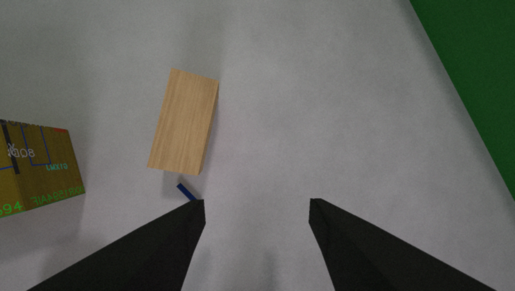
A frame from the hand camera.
how much further does the gripper need to advance to be level with the block located at 184,123
(a) 3.4 centimeters (b) 5.6 centimeters
b

Side offset from my fingertips to the block located at 184,123?
(a) right 6.0 centimeters (b) left 6.0 centimeters
b

What about point 472,43, within 30 centimeters of the jaw tips?
(a) Yes (b) No
b

Please report the left/right offset of point 223,150 from the gripper.
(a) left 3.7 centimeters (b) right 3.7 centimeters
a

Quick one: in the hand's frame, is the block located at 184,123 up or down from the tool line, and how far?
(a) down 4.6 centimeters (b) up 4.6 centimeters
b

need to line the fingers up with point 448,257, which way, left or right?
(a) left (b) right
b

How far forward is point 223,150, measured from the fingertips along where the gripper points?
(a) 18.2 centimeters (b) 5.7 centimeters (c) 3.2 centimeters (d) 10.2 centimeters
d

